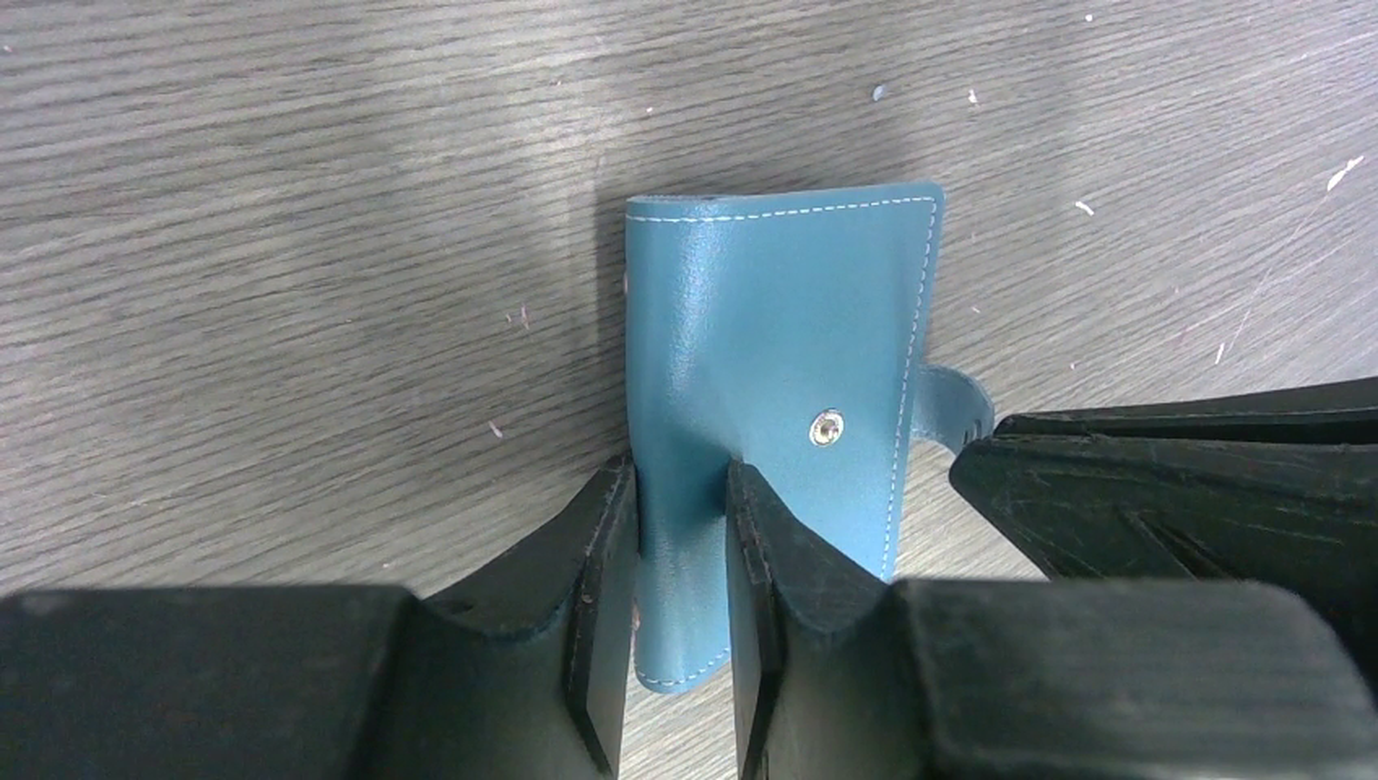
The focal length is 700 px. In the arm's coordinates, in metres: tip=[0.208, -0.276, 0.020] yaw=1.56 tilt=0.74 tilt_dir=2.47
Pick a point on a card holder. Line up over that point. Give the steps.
Card holder: at (782, 381)
Spot straight below the gripper: (674, 477)
Offset right in the picture ~ 0.020 m
Offset up in the picture ~ 0.021 m
Picture right, in the arm's axes = (cos(yaw), sin(yaw)) = (cos(1.56), sin(1.56)) = (0.011, 1.000)
Picture up, in the arm's axes = (-sin(yaw), cos(yaw)) = (-1.000, 0.011)
Move = offset right * picture right + offset up * picture up = 0.020 * (0.011, 1.000) + 0.021 * (-1.000, 0.011) = (-0.021, 0.020) m
Target = tip + move = (0.208, -0.276) + (-0.021, 0.020) = (0.187, -0.256) m
Distance to move = sqrt((-0.021)**2 + 0.020**2) = 0.029 m
Already lined up (within 0.02 m)? 0.029 >= 0.02, so no
